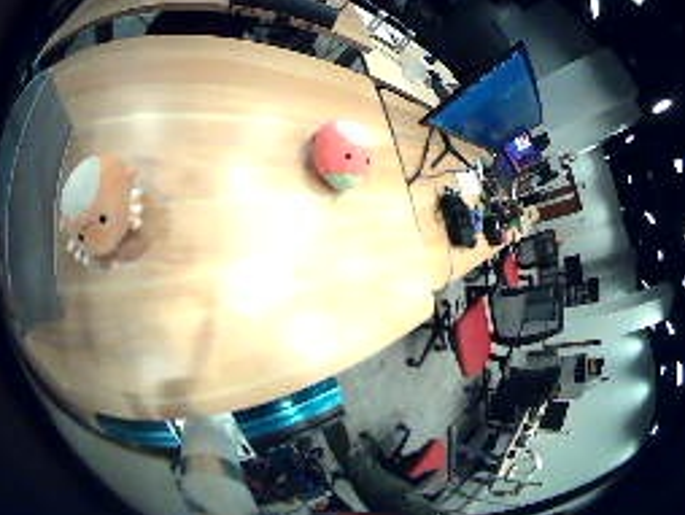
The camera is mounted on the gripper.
Pixel (276, 208) and pixel (411, 219): how much farther off is the second one? Roughly is fine. Answer: 17cm
whether pixel (211, 55) is farther from the viewer than pixel (508, 279) Answer: no
From the camera's point of view, is the wooden table at (230, 260) more than 20cm away? Answer: yes
Pixel (360, 195) — depth? Roughly is fine. Answer: 42cm
how far is it pixel (373, 279) to the wooden table at (230, 260)
Roughly is fine. Answer: 26cm
